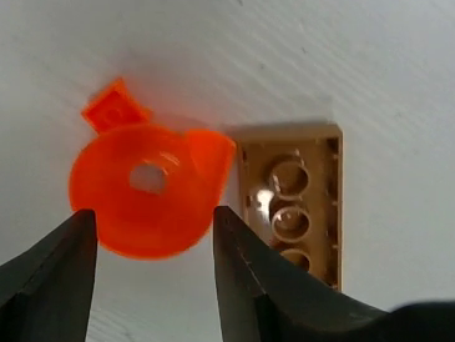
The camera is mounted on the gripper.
The camera is separated from the tan brick near (294, 207) by 16.5 centimetres.
The left/right gap between the gripper fingers and the tan brick near (294, 207) measures 4.6 centimetres to the right.
